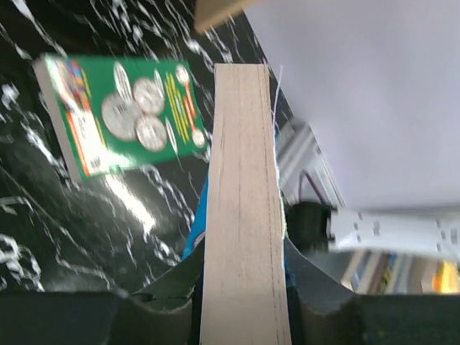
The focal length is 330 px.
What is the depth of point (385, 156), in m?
0.75
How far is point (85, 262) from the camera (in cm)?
37.0
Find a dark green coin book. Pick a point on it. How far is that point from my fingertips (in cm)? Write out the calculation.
Where the fingertips would meet: pixel (251, 233), depth ≈ 14.9 cm
Dark green coin book: pixel (123, 113), depth ≈ 39.5 cm
Forward = object depth − fingertip depth = 39.5 − 14.9 = 24.6 cm
Right of the fingertips ≈ -15.7 cm
Down from the fingertips ≈ -11.2 cm
Total distance = √(forward² + right² + down²) = √(24.6² + (-15.7)² + (-11.2)²) = 31.3 cm
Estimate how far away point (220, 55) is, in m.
0.58
